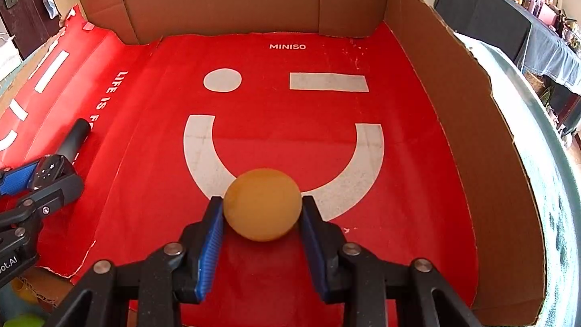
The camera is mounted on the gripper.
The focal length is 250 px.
<question>distance from camera to the orange ball?</question>
<answer>111 mm.</answer>
<question>I'd like to know the width of the orange ball.</question>
<answer>37 mm.</answer>
<question>Distance of the orange ball near (262,206) relative to the red sheet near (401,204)?</question>
<answer>80 mm.</answer>
<question>Tell me the distance from the viewpoint to the red sheet.</question>
<answer>121 mm.</answer>
